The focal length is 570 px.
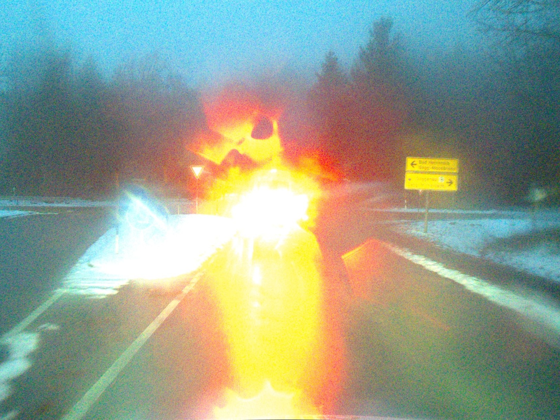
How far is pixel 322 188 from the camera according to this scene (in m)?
70.2

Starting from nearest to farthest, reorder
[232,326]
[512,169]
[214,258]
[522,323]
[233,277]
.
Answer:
[232,326] < [522,323] < [233,277] < [214,258] < [512,169]

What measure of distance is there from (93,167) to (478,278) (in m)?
7.88

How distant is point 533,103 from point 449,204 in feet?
16.9

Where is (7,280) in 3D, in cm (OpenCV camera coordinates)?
(-482, 119, 1006)

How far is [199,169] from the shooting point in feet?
108

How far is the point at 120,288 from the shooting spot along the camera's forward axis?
942 centimetres

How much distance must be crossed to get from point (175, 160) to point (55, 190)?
22.4m

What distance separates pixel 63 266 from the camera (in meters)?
12.0

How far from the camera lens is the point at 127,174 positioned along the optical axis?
1173cm

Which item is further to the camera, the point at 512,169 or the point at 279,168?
the point at 279,168

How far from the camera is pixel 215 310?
25.7 feet

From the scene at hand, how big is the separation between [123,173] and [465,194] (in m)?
16.8

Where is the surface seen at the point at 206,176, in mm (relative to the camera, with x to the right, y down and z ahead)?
(-4298, -1850, 33126)

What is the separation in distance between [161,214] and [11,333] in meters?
5.59

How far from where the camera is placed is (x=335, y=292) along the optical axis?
9658 mm

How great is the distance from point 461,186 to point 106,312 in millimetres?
19663

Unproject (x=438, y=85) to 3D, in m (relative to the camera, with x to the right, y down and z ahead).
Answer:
(6.74, -5.03, 23.97)

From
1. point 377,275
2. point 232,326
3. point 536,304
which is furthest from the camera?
point 377,275

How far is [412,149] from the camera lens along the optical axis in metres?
24.5

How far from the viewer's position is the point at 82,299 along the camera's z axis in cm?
856

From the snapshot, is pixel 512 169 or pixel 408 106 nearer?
pixel 512 169

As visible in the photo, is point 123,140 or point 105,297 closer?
point 105,297
